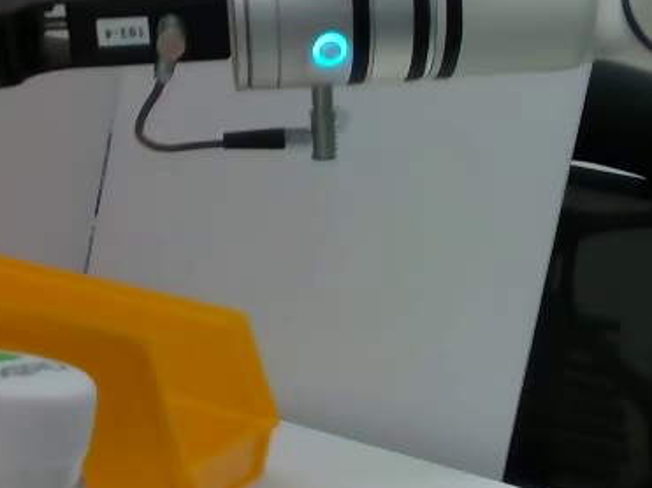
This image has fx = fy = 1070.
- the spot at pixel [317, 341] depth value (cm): 91.1
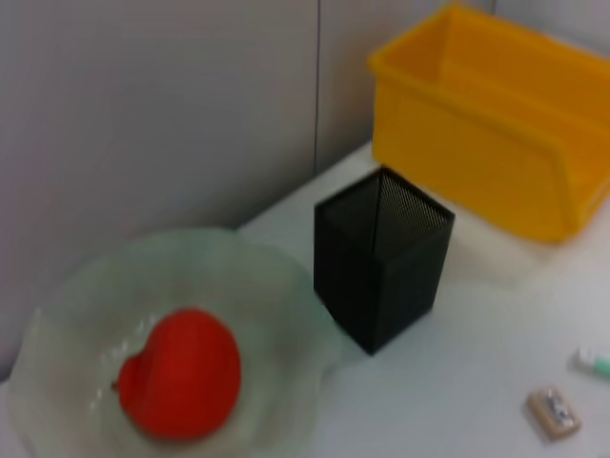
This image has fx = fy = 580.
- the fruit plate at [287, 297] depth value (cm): 44.2
